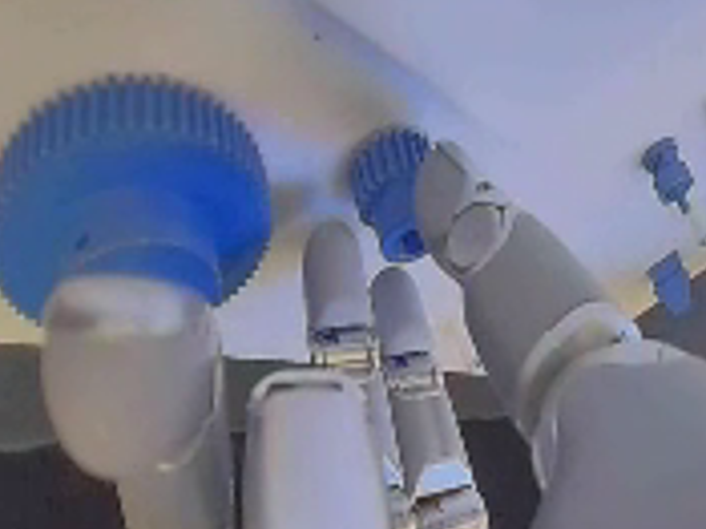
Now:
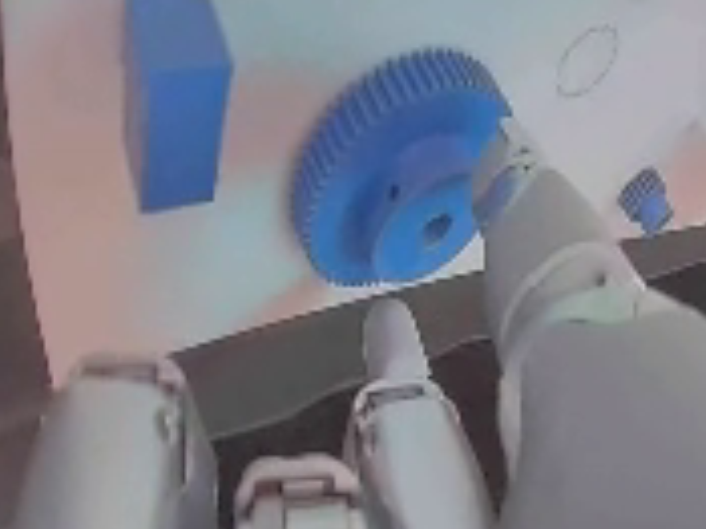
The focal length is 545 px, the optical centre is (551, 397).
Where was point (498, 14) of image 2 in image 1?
[258, 64]
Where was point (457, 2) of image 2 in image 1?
[202, 32]
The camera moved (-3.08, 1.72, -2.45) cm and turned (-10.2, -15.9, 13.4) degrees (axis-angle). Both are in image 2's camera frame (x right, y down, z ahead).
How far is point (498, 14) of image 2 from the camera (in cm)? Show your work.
Match in image 1: (258, 64)
Lens distortion: too large to triangulate
Depth ≈ 11.7 cm
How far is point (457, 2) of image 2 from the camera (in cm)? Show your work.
Match in image 1: (202, 32)
Lens distortion: too large to triangulate
Depth ≈ 10.7 cm
